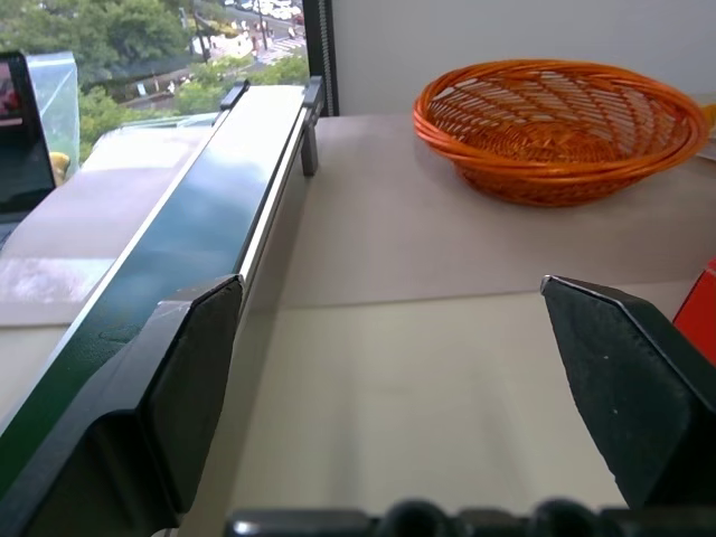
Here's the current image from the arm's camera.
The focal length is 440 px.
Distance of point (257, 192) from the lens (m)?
0.326 m

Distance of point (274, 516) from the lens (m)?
0.051 m

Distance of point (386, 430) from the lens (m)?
0.252 m

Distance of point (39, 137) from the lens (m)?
0.540 m

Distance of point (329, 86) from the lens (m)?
0.783 m

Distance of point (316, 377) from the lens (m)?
0.285 m

